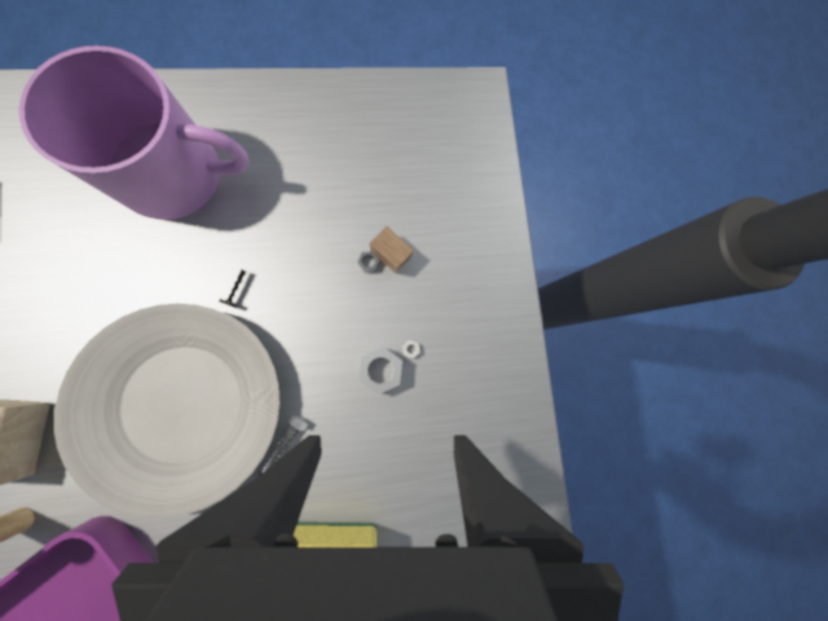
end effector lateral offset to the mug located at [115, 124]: left 225mm
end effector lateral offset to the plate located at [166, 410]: left 178mm
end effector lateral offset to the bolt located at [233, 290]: left 133mm
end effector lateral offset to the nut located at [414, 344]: right 11mm
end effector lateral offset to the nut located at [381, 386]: left 15mm
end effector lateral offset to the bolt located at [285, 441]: left 88mm
